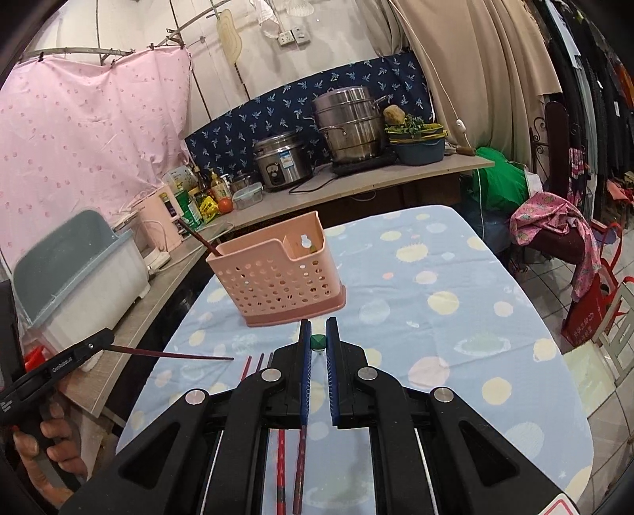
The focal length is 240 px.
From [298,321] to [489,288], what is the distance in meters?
0.309

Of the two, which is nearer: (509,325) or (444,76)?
(509,325)

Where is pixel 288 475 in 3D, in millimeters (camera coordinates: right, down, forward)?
(-32, 223, 189)

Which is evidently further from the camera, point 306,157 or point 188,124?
point 188,124

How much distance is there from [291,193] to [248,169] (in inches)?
22.03

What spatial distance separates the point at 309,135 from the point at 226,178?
543mm

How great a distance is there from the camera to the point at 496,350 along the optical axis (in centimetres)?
22.2

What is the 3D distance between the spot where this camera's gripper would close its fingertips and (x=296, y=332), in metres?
0.259

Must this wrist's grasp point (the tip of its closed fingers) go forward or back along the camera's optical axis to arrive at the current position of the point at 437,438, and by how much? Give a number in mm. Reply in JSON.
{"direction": "back", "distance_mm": 81}

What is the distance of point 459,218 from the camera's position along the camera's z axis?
494 millimetres

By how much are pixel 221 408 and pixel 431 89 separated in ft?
4.593

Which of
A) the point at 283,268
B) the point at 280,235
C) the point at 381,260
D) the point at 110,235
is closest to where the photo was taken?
the point at 283,268

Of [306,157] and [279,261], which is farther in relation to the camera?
[306,157]

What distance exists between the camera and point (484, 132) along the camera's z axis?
0.974m

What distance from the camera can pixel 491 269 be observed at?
1.081 ft

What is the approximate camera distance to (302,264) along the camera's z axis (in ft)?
1.137

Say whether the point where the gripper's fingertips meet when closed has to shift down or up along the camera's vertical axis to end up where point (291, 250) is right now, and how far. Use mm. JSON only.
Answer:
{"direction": "up", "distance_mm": 63}

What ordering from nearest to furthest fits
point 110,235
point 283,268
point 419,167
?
point 283,268, point 110,235, point 419,167

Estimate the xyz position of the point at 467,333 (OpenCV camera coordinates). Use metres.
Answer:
(0.188, 0.084, 0.260)

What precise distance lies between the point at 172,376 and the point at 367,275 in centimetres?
41.4

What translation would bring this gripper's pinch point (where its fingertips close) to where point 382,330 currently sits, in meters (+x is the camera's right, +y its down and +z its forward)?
(0.085, 0.051, 0.191)

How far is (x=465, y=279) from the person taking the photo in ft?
1.100

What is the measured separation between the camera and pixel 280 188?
1.115 m

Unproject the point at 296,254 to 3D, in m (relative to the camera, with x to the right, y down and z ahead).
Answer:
(-0.036, -0.019, 0.405)

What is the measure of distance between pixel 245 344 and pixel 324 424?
0.671 ft

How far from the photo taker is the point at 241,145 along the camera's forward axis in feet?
4.157

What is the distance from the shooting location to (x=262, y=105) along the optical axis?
112.2cm
